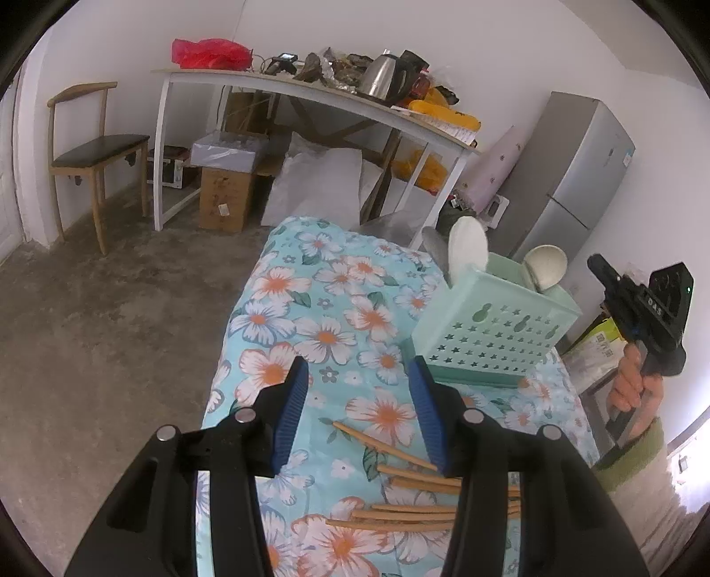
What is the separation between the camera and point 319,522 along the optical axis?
0.461 feet

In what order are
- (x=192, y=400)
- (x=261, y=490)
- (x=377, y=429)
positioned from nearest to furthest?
(x=261, y=490) → (x=377, y=429) → (x=192, y=400)

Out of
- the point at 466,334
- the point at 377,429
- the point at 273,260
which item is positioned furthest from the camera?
the point at 273,260

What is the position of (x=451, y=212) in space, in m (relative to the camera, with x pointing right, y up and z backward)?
(0.672, 0.606, -1.766)

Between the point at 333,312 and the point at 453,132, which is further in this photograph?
the point at 453,132

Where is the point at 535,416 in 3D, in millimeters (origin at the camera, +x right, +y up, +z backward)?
(238, -155, -279)

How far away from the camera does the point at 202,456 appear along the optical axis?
2.42 inches

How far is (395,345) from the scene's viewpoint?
0.306 meters

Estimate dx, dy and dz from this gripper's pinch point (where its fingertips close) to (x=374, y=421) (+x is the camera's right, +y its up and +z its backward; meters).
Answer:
(0.017, -0.071, -0.089)

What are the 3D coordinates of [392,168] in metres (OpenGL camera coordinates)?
(0.255, 0.903, -1.729)

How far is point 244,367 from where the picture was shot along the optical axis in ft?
0.708

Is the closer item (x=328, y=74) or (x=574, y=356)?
(x=328, y=74)

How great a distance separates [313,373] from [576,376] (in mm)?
1522

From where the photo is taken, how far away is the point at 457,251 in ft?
0.769

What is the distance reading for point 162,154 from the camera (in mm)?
773

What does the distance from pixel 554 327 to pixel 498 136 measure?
2145 mm

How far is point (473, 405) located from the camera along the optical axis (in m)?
0.266

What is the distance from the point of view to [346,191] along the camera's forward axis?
1339 mm

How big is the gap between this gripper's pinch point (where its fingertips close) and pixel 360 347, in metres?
0.150

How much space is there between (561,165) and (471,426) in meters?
2.030

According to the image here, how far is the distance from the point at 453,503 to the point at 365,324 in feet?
0.702

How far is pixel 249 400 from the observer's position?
19.5cm

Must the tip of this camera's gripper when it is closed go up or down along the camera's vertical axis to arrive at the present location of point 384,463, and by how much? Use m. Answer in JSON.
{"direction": "down", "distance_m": 0.099}

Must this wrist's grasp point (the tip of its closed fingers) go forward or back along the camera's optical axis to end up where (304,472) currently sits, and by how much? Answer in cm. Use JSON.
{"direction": "forward", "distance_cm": 3.6}

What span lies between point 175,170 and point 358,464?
1.671 m

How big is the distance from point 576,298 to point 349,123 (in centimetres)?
215.9
